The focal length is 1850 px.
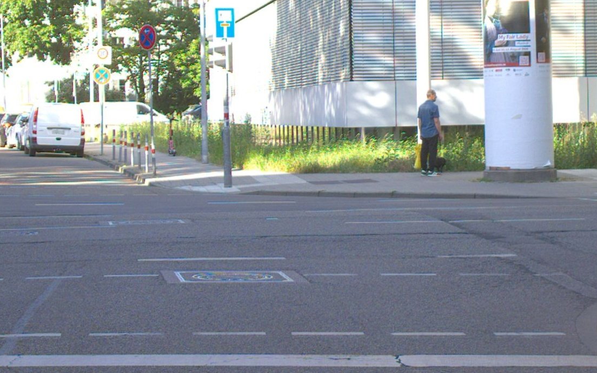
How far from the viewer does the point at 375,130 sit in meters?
47.3

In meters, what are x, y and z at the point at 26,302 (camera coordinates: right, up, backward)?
(-2.19, -0.93, -14.88)

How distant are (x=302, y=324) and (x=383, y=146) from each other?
28392mm

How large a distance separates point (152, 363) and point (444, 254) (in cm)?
821

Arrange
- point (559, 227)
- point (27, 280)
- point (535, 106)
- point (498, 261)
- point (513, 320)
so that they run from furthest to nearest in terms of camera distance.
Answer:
point (535, 106)
point (559, 227)
point (498, 261)
point (27, 280)
point (513, 320)

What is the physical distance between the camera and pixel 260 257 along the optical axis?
62.3 feet

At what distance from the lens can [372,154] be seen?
41173mm

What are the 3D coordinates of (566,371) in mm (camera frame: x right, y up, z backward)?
(1631, -1116, -11328)

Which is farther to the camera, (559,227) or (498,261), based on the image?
(559,227)

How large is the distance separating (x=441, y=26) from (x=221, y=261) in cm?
2534

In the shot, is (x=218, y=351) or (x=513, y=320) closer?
(x=218, y=351)

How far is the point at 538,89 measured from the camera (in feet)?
118

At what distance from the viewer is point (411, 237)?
71.4 ft

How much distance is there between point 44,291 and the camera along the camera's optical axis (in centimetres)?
1558

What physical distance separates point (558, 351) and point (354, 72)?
3741cm

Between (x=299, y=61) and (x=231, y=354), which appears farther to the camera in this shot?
(x=299, y=61)

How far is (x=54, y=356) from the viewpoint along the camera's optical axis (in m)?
11.7

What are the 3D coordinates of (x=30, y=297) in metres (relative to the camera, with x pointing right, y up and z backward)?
(-2.19, -0.89, -15.12)

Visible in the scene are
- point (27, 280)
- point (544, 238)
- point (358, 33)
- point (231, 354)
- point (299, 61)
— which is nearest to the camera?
point (231, 354)

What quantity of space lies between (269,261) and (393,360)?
6.96 m

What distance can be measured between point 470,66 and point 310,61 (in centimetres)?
1210

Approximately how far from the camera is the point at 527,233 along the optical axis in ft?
72.5

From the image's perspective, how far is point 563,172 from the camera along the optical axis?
36.2 meters
